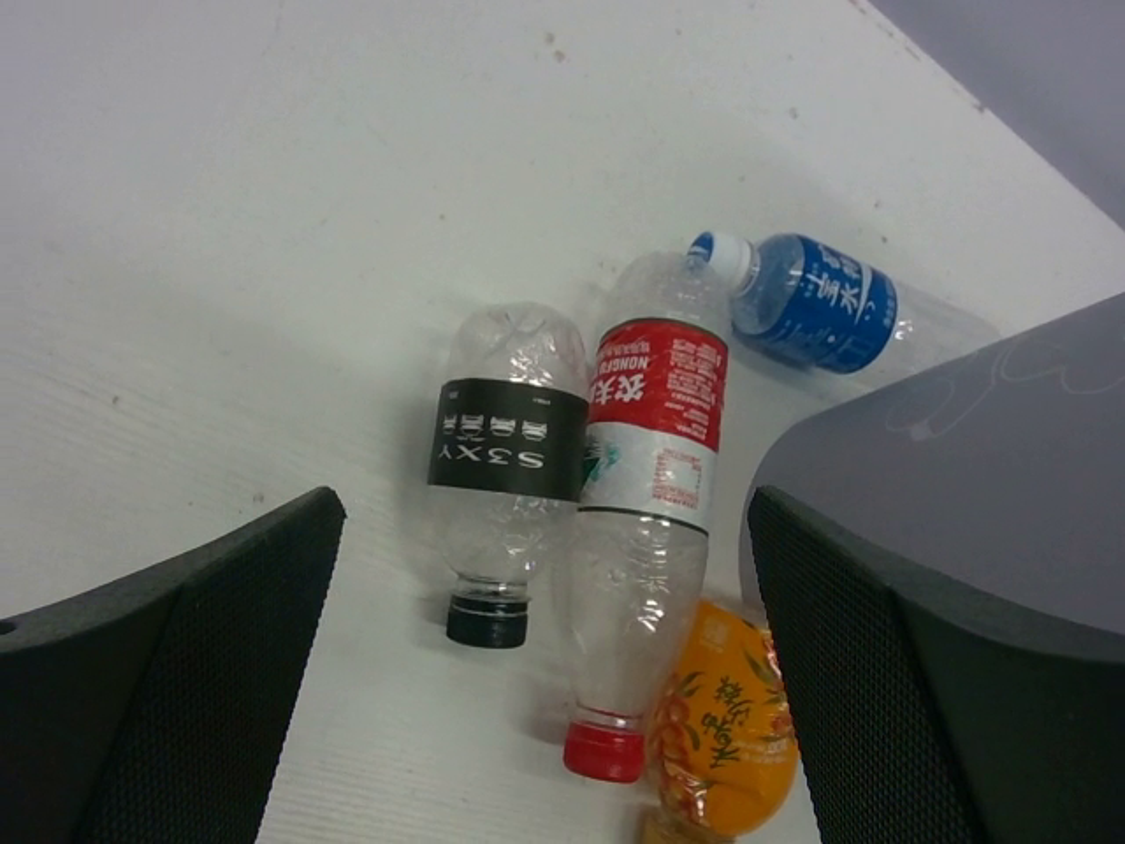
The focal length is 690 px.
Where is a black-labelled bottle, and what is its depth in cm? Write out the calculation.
Position in the image: (510, 431)
Edge pixels: (492, 648), (518, 304)
Apparent size = √((518 - 492)² + (648 - 304)²) = 345 px
True size ≈ 13.4 cm
Distance = focal length · true size / apparent size = 690 · 13.4 / 345 = 26.8 cm
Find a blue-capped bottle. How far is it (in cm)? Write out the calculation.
Position in the image: (811, 306)
Edge pixels: (813, 364), (857, 260)
Apparent size = √((857 - 813)² + (364 - 260)²) = 113 px
True size ≈ 5.8 cm
Distance = focal length · true size / apparent size = 690 · 5.8 / 113 = 35.4 cm
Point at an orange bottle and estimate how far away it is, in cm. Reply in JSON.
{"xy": [721, 748], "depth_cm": 26.8}
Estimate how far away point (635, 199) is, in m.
0.380
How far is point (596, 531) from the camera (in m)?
0.276
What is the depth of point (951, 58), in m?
0.567
